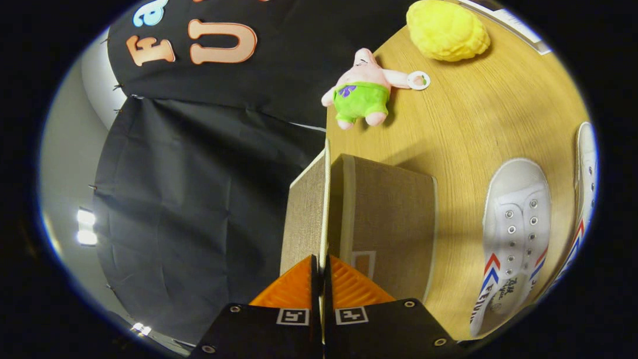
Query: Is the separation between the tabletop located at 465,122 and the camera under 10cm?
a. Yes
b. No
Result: b
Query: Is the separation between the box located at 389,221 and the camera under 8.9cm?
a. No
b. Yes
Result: a
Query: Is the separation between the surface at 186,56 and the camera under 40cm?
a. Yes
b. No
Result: b
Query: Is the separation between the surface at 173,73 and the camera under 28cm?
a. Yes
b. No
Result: b
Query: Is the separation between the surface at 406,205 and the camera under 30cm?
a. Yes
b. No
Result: a
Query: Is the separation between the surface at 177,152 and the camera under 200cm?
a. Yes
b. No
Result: a
